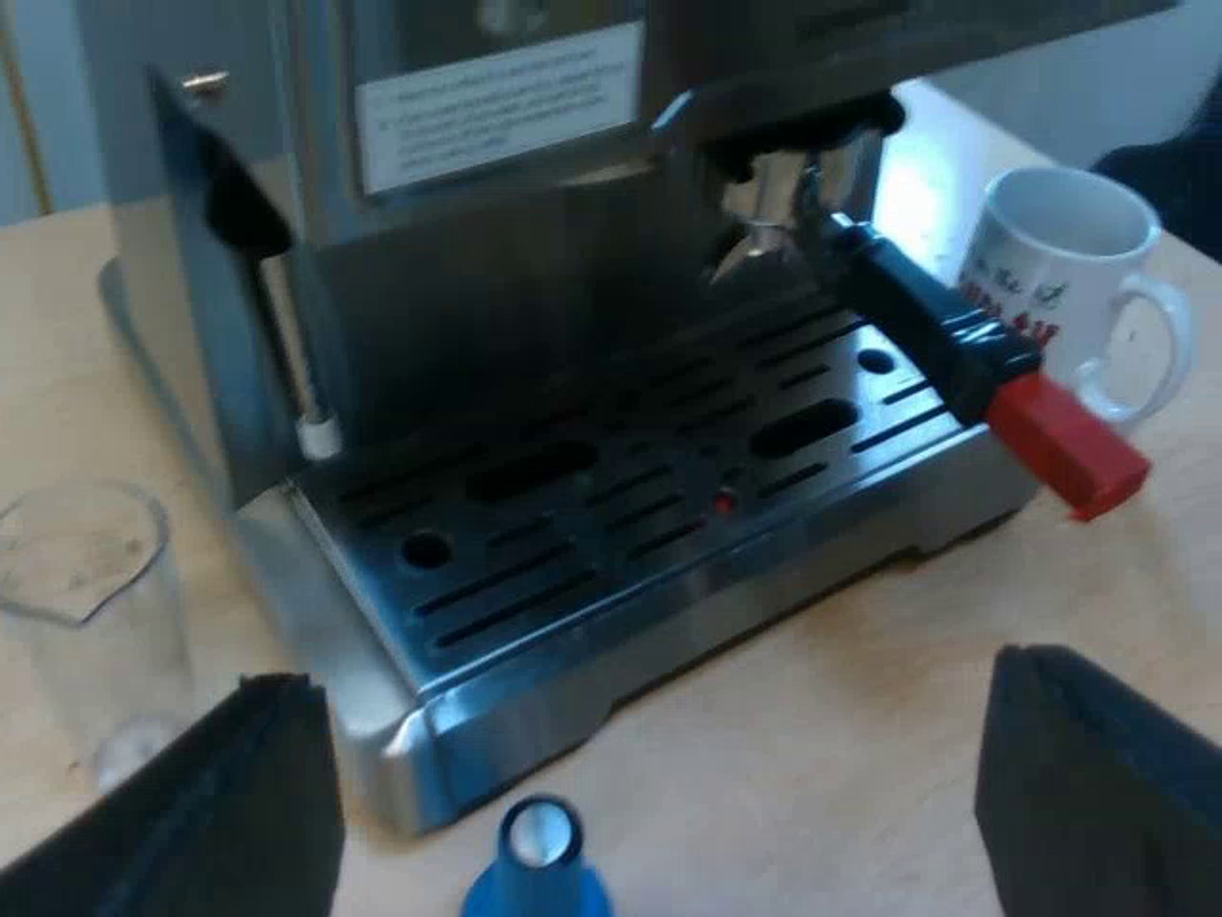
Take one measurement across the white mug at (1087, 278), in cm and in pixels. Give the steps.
Physical size ≈ 12.7 cm
Endpoints: (991, 182), (1184, 376)
Apparent size = sqrt((1184 - 991)^2 + (376 - 182)^2) = 274 px
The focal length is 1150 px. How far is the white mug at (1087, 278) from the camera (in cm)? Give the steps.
Distance from the camera = focal length * physical size / apparent size = 1150 * 12.7 / 274 = 53.3 cm
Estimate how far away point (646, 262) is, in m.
0.48
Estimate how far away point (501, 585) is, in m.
0.41
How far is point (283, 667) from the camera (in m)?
0.45
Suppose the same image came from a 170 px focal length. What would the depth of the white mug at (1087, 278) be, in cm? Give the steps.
Distance from the camera = focal length * physical size / apparent size = 170 * 12.7 / 274 = 7.9 cm
